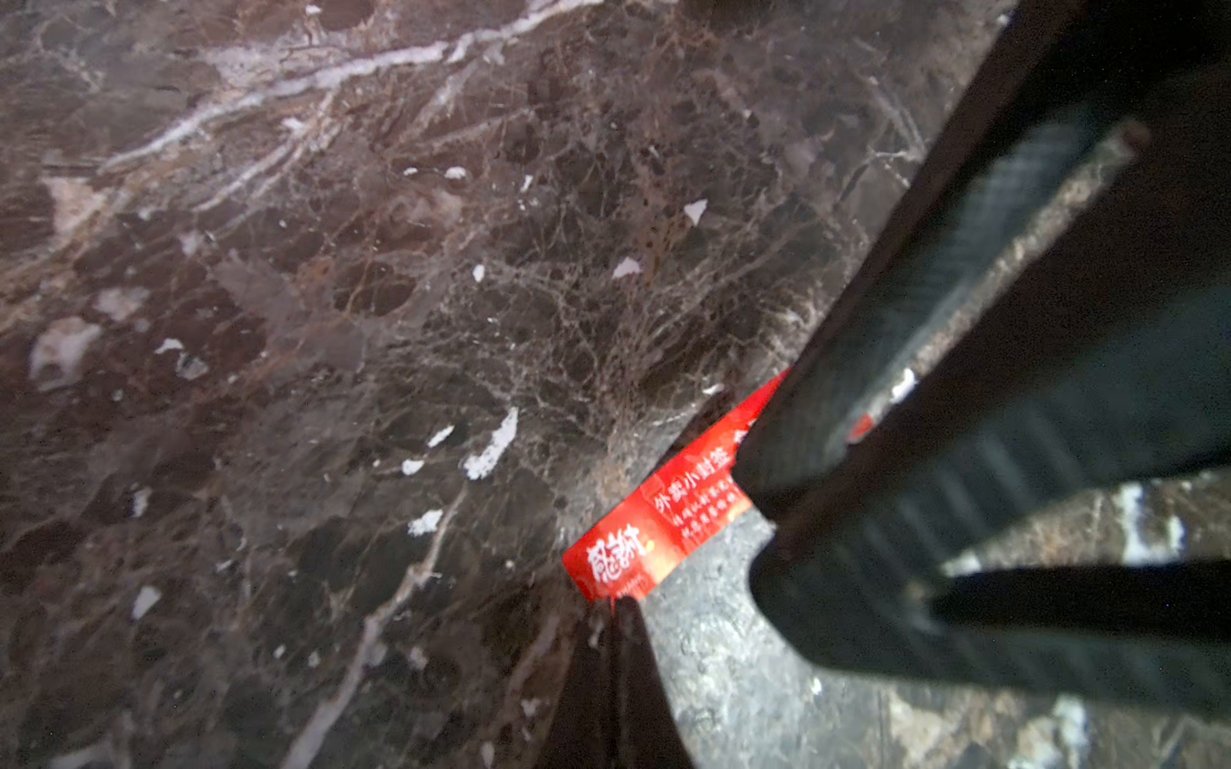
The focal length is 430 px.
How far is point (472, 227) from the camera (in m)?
0.12
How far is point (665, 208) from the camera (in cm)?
12.7
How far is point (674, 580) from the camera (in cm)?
10.7
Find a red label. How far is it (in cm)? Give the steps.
Position in the image: (660, 520)
Opposite edges: (667, 462), (723, 528)
Apparent size = √((723 − 667)² + (528 − 462)²) = 87 px
Real size ≈ 2.1 cm
Distance = focal length × real size ÷ apparent size = 430 × 2.1 ÷ 87 = 10.4 cm
